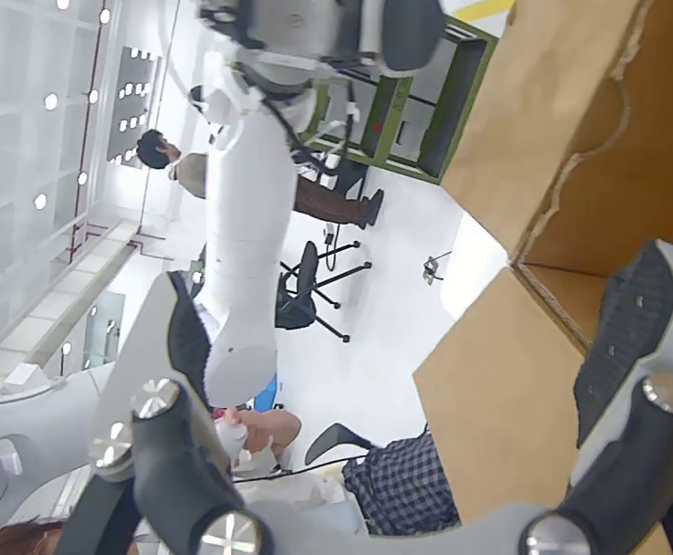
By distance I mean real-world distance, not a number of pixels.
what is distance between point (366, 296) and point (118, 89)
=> 198.1 inches
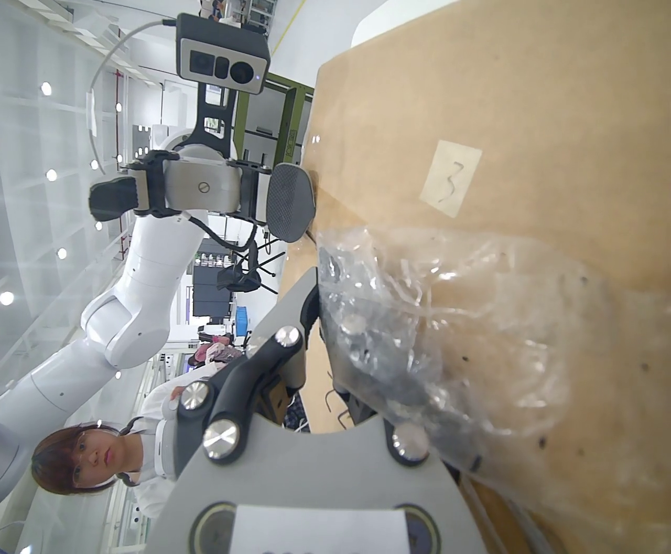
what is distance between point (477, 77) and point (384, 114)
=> 1.9 inches
